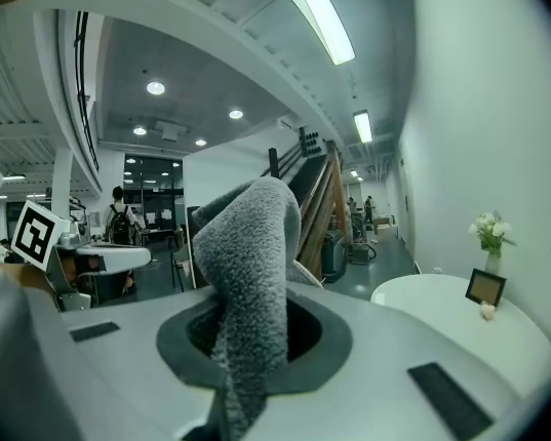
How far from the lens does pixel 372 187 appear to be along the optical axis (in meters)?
5.063

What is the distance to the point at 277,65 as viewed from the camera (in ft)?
3.369

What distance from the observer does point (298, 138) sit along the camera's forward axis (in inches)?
189.85

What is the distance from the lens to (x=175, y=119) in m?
4.258

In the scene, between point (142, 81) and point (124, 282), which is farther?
point (142, 81)

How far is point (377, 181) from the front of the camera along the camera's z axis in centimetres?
493.3

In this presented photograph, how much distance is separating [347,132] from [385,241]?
116.44 inches

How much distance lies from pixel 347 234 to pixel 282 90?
2.472 meters

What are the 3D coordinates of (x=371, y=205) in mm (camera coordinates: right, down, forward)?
(3470, -470, 5162)

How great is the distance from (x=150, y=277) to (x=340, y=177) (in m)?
4.186

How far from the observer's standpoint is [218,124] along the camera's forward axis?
515.9 centimetres

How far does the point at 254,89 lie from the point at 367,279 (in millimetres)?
5362

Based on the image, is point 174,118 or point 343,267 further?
point 174,118

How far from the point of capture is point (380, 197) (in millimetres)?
4982

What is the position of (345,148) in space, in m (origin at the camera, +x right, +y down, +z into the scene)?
(1.577, -1.559, 3.094)

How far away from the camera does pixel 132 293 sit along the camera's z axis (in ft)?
6.027
